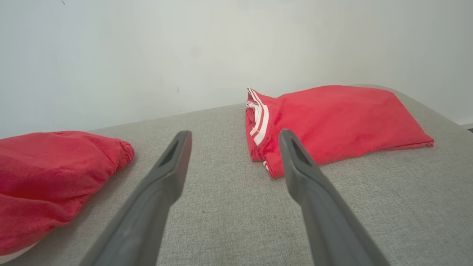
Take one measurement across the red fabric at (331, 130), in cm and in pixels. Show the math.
Physical size ≈ 20.4 cm
Opposite edges: (247, 134), (420, 126)
Size in the image = √((420 - 247)² + (134 - 126)²) = 173 px
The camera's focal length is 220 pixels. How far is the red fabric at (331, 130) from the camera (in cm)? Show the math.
Distance = focal length · physical size / size in the image = 220 · 20.4 / 173 = 25.9 cm
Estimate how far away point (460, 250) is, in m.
0.145
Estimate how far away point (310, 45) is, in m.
0.515
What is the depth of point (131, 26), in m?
0.474
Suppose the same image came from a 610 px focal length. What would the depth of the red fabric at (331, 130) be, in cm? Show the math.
Distance = focal length · physical size / size in the image = 610 · 20.4 / 173 = 71.9 cm
